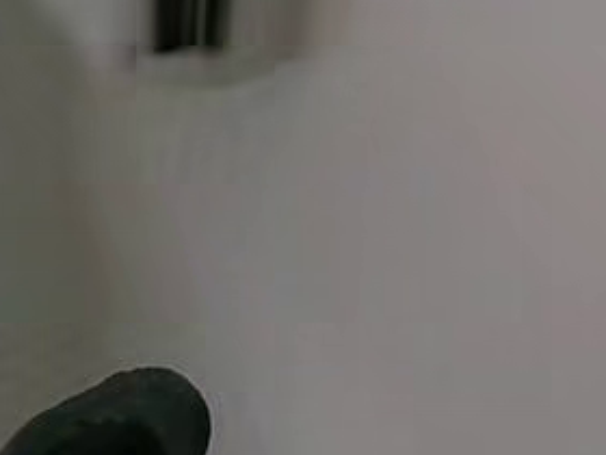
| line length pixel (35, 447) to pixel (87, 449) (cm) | 0.4 |
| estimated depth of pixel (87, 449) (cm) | 7.9 |
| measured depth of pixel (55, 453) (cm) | 7.8 |
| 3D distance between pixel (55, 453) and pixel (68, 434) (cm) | 0.4 |
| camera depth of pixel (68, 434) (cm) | 8.1 |
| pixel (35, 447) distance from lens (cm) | 7.9 |
